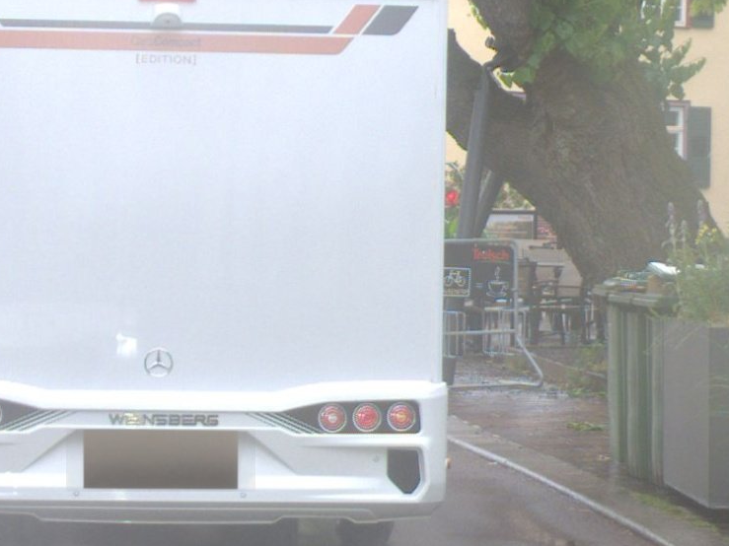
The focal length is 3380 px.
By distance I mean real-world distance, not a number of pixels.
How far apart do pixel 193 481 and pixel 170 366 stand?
1.46 ft

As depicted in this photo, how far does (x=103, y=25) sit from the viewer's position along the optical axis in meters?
12.7

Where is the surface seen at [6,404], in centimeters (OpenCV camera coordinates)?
(-134, 49, 1268)

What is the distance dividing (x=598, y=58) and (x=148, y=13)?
500 inches

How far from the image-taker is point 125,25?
1274 centimetres

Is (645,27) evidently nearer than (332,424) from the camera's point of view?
No

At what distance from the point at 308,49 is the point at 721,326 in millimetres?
3758

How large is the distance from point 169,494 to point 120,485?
19 cm

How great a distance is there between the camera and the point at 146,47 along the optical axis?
12.8 meters

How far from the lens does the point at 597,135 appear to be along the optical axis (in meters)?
25.5

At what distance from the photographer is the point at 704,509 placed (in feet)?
52.9

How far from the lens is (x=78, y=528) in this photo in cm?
1277

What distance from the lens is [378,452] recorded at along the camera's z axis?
42.0 ft

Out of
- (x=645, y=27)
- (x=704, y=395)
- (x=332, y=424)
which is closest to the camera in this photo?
(x=332, y=424)

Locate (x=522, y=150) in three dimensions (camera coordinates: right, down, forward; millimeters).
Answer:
(1216, -939, 25990)

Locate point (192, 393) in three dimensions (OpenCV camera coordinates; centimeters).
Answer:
(-65, 46, 1280)

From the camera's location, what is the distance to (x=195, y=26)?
41.8 ft

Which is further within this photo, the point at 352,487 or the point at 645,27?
the point at 645,27

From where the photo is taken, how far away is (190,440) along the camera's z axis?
12731mm

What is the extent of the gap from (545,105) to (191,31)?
13295 millimetres

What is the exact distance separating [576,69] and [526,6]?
2.55 ft

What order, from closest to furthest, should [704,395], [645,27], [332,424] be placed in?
[332,424] → [704,395] → [645,27]
